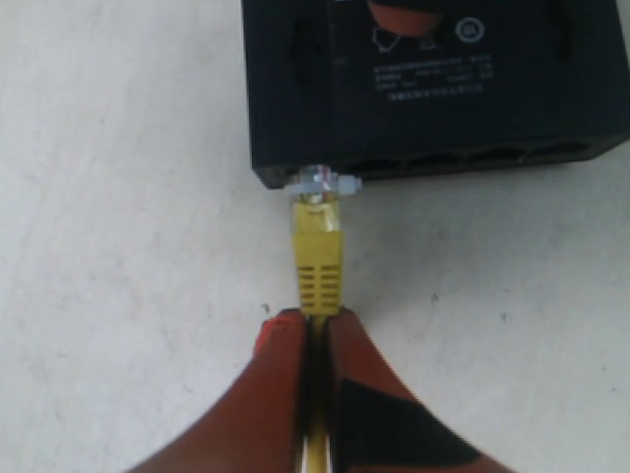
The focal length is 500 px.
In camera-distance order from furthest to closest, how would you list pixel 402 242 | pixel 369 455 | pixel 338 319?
1. pixel 402 242
2. pixel 338 319
3. pixel 369 455

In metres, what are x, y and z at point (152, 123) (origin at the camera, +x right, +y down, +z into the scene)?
(-0.046, -0.032, 0.142)

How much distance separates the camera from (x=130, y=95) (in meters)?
0.143

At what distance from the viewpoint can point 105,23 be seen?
0.143 m

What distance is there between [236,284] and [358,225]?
0.122 ft

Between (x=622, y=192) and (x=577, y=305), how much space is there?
0.031 meters

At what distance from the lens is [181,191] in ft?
0.464

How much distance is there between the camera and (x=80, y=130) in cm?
14.4

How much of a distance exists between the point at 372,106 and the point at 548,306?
2.77 inches

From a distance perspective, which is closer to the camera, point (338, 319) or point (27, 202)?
point (338, 319)

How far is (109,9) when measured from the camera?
0.469 feet

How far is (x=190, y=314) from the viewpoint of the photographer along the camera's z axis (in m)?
0.141

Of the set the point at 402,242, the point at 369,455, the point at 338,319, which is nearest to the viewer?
the point at 369,455

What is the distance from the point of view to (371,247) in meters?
0.138

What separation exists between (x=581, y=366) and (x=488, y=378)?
0.023 meters

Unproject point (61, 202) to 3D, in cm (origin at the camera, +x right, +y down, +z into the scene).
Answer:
(-7.2, -1.0, 14.4)

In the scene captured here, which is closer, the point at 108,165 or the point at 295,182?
the point at 295,182

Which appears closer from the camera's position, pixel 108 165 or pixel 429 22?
pixel 429 22

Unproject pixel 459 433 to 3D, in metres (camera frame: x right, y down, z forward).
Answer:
(0.038, 0.051, 0.136)

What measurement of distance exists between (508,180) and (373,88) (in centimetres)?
4.7

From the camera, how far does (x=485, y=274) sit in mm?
135

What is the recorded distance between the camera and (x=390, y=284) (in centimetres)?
13.7

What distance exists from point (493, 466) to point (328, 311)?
52mm
